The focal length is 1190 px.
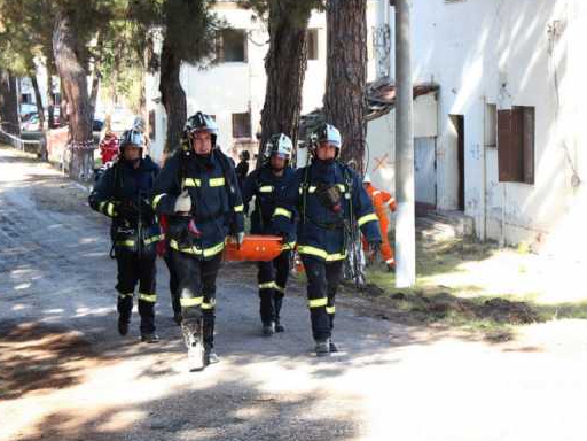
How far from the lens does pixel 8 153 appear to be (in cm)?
4424

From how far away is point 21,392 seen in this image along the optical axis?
29.9 feet

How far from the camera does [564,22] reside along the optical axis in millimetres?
18857

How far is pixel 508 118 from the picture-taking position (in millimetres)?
20766

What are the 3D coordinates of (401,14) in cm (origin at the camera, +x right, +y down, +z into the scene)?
(134, -255, 1471)

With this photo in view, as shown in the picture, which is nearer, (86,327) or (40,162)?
(86,327)

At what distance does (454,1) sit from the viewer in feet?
76.7

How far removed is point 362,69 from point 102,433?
353 inches

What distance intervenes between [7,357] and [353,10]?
7.15 metres

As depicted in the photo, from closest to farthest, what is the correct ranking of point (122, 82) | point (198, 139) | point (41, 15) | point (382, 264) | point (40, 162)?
1. point (198, 139)
2. point (382, 264)
3. point (41, 15)
4. point (40, 162)
5. point (122, 82)

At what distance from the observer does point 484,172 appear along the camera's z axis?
22.4 metres

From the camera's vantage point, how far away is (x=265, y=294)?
10651mm

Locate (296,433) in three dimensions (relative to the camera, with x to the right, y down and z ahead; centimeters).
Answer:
(2, 133, 740)

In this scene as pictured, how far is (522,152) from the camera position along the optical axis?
2084 centimetres

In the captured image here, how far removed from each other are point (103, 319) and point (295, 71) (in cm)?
608

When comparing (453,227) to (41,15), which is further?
(41,15)

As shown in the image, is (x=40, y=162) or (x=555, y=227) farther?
(x=40, y=162)

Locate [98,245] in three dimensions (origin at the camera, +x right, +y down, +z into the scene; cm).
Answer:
(-314, 40, 1911)

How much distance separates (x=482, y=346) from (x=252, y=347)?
1.95 m

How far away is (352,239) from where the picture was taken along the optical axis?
47.1 ft

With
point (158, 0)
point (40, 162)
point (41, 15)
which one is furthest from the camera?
point (40, 162)

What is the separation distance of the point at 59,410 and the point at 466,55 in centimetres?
1606

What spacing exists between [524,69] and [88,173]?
50.9ft
